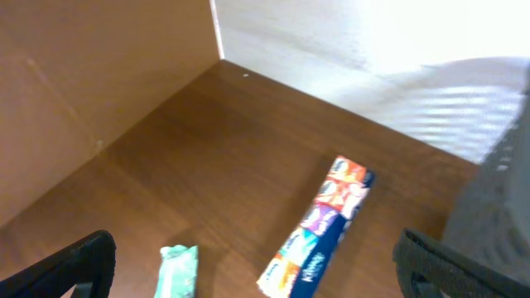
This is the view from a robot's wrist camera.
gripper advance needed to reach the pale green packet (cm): 21
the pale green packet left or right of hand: left
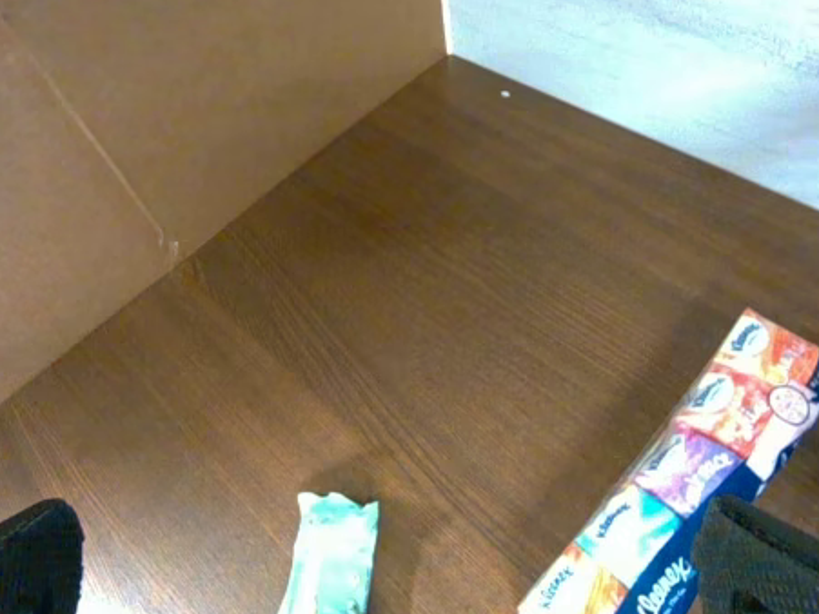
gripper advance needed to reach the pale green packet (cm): 19
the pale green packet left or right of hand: left
